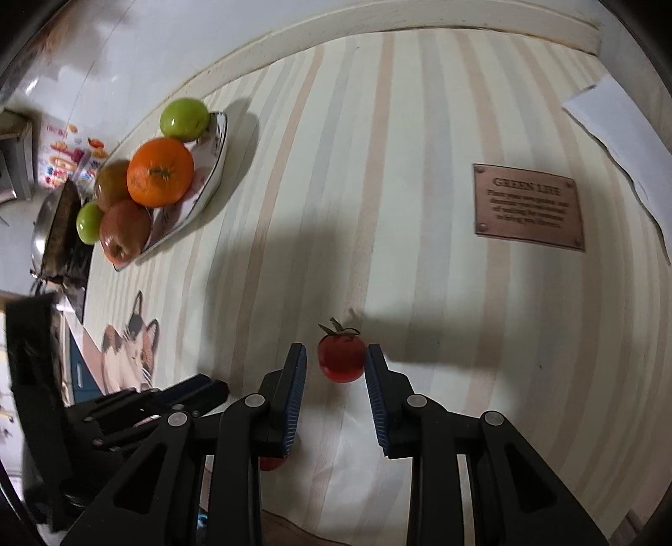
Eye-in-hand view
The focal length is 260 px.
[request] Distance between the spot at x=196, y=317 and the striped mat near x=420, y=273 please
Measure in cm. Answer in JSON.
[reply] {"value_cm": 18.6}
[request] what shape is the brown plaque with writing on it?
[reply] Rectangular
[request] Give me the range from the camera to the stemmed tomato near x=341, y=357. Measure in cm. Answer in JSON.
[reply] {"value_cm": 12.1}
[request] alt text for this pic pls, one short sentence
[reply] A black gripper closes in on a small tomato on a striped tablecloth, with a dish of fruit nearby.
[request] The striped mat near x=420, y=273 closer than 30 centimetres to the lens? Answer in JSON.
[reply] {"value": true}
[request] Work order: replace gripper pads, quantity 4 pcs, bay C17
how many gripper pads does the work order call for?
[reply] It calls for 4 pcs.
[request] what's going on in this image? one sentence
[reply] A two-jawed black gripper is positioned around a small red tomato on a striped table cover, with a plate of fruit, a brown plaque and a white sheet around it.
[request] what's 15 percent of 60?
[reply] It's 9
